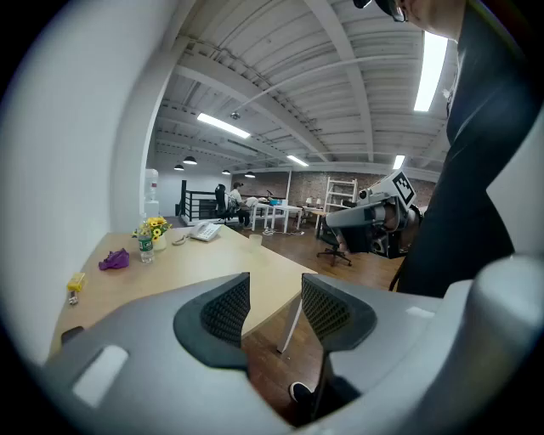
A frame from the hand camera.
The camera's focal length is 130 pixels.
Identify whichever of the surface at <348, 302> and the surface at <376, 115> lies farther from the camera.
Answer:
surface at <376, 115>
Camera-to-surface at <279, 111> range (m)?
Answer:
2.19
Is the surface at <351, 152> out past 2 meters from the camera? Answer yes or no.
Answer:
Yes
which of the surface at <334, 115> and the surface at <185, 266> does the camera see from farther away
Answer:
surface at <334, 115>
Find the distance between the surface at <155, 228> and the camera. Measure in m.
Answer:
0.52
